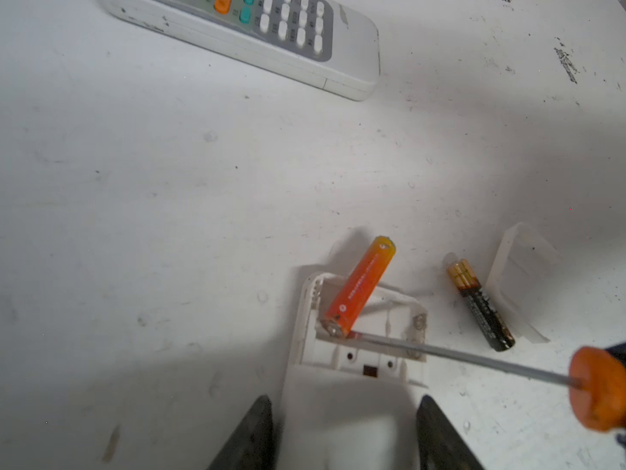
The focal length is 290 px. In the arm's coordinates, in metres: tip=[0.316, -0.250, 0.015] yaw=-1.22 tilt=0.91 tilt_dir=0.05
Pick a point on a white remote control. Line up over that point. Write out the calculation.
White remote control: pixel (290, 32)
Spot straight below the gripper: (339, 411)
Gap right in the picture ≈ -0.025 m
Gap up in the picture ≈ 0.158 m
Picture right, in the arm's axes = (cos(yaw), sin(yaw)) = (cos(-1.22), sin(-1.22)) = (0.344, -0.939)
Picture up, in the arm's axes = (-sin(yaw), cos(yaw)) = (0.939, 0.344)
Move = gap right · picture right + gap up · picture up = -0.025 · (0.344, -0.939) + 0.158 · (0.939, 0.344) = (0.140, 0.078) m
Target = tip + move = (0.316, -0.250) + (0.140, 0.078) = (0.456, -0.172) m
Distance to move = √(0.140² + 0.078²) = 0.160 m
Lined up to begin with (within 0.02 m)? 0.160 ≥ 0.02, so no
